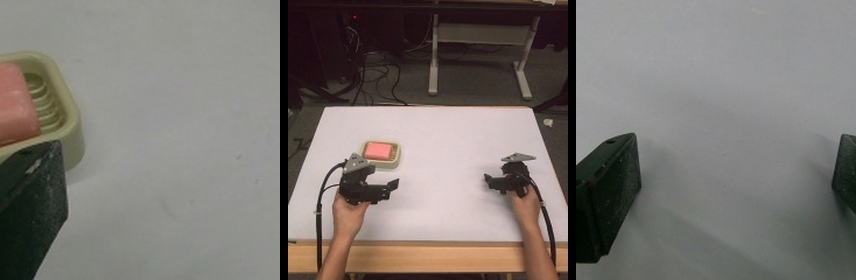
Input: Which one is less deep in the scene, the surface at (226, 163) or the surface at (126, 228)?
Output: the surface at (126, 228)
Input: Quick one: depth of the surface at (98, 158) in cm?
Output: roughly 24.3cm
Input: What's the distance from my viewpoint to the surface at (209, 8) in cm?
Output: roughly 37.5cm
Input: If you measured straight from the surface at (98, 158) to the surface at (209, 8) with a ruler, what would you get in cm?
Output: roughly 22.7cm
Input: Estimate how far from the lens the surface at (119, 264) is. I need it in cm.
Output: roughly 20.0cm
Input: If you stretched a string from the surface at (226, 163) straight to the surface at (279, 165), how long would it be in cm?
Output: roughly 4.0cm
Input: Estimate how far from the lens the surface at (275, 155) is. I need it in cm.
Output: roughly 25.8cm
